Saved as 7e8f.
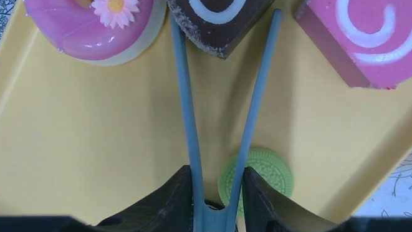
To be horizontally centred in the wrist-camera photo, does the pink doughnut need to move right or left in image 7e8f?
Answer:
Right.
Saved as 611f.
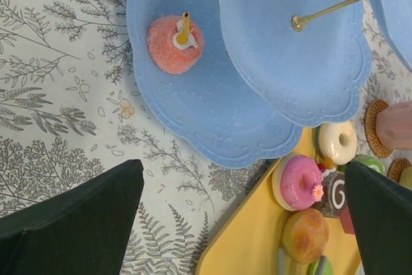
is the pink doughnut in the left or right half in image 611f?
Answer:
Right.
